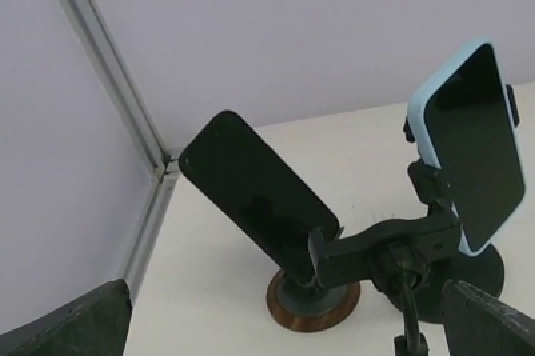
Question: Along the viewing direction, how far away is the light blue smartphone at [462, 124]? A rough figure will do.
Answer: Looks like 325 millimetres.

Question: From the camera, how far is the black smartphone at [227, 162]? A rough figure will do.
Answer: Close to 421 millimetres.

